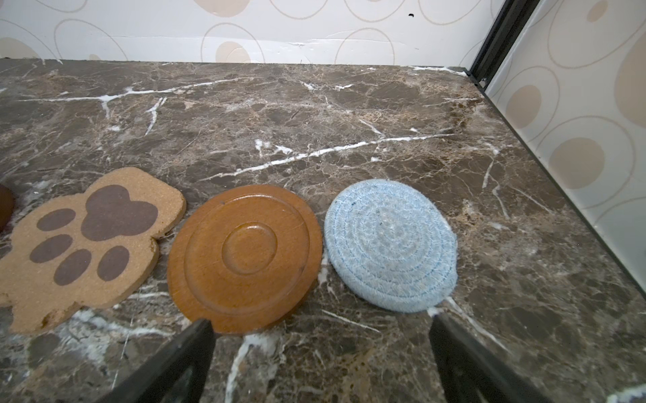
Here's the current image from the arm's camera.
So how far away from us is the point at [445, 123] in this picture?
27.6 cm or so.
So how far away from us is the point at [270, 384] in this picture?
13.1 cm or so.
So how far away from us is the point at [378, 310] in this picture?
15.6 cm or so.
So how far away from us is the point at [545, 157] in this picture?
30.4 cm or so.
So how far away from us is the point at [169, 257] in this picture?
16.0 cm or so.
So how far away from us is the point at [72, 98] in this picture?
27.7 cm or so.
